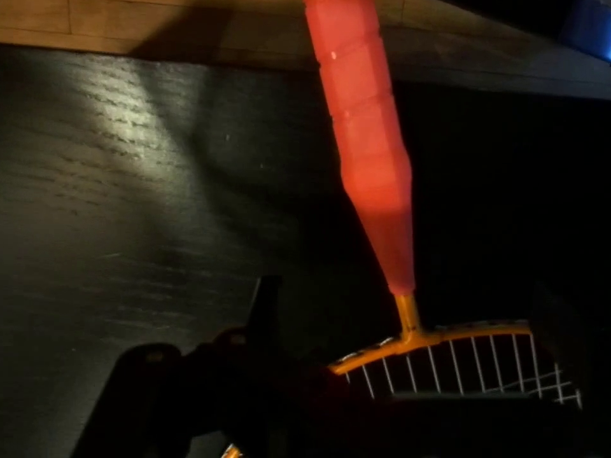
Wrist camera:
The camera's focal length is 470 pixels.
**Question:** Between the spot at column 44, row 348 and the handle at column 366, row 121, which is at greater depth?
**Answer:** The spot at column 44, row 348

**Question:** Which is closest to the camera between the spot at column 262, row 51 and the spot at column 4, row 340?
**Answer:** The spot at column 4, row 340

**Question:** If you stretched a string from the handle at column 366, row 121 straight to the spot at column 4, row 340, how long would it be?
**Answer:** Approx. 19.4 cm

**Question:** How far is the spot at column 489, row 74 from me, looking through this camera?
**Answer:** Approx. 86.8 cm

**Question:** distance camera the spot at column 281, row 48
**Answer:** Approx. 89.4 cm

